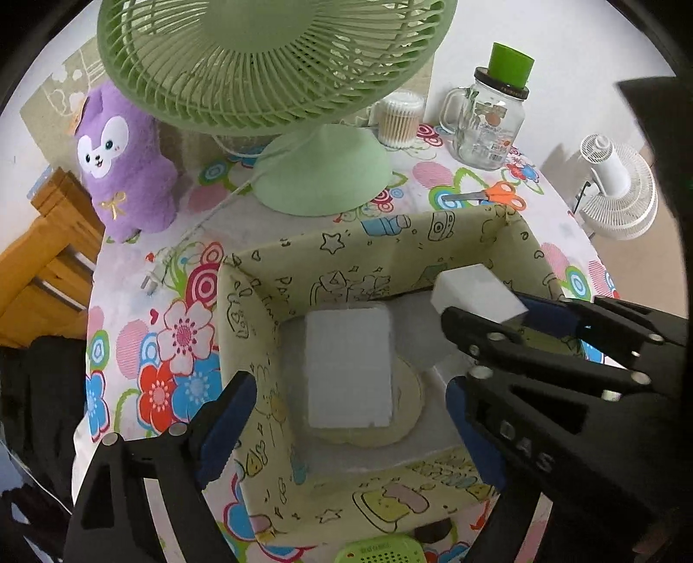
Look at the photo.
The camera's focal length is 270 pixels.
| the point at (434, 121) z distance from camera | 36.1 centimeters |
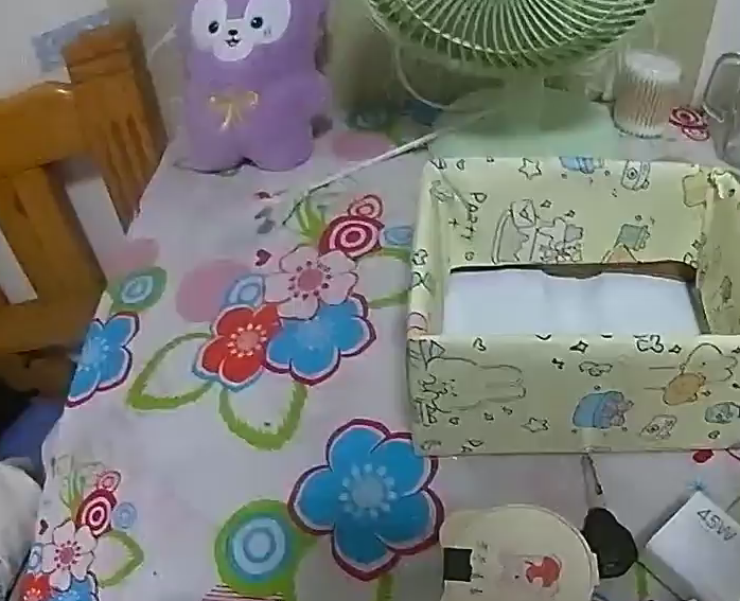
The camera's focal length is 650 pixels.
| the point at (164, 340) z distance from camera | 45.2 centimeters |
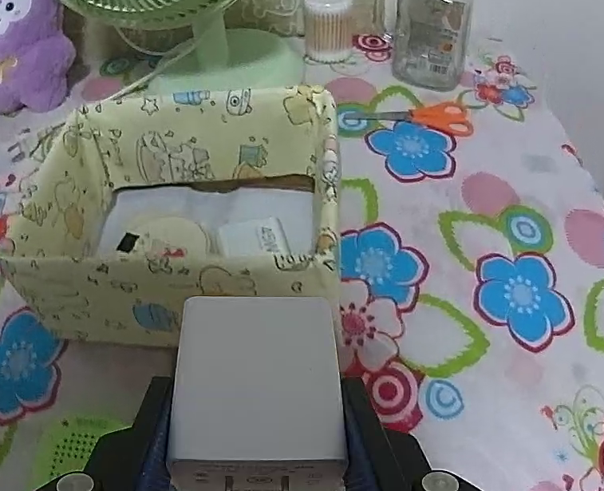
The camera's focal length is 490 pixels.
| the point at (486, 66) z distance from camera | 53.5 centimeters |
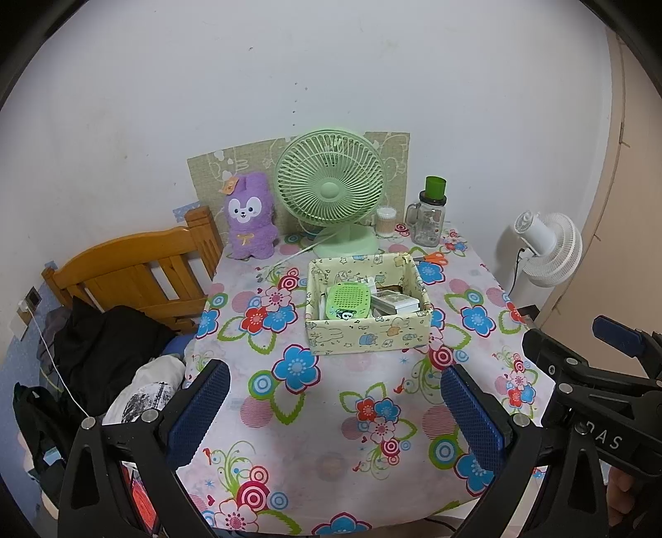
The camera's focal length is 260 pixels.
| the point at (166, 174) z distance from camera | 54.1 centimeters |
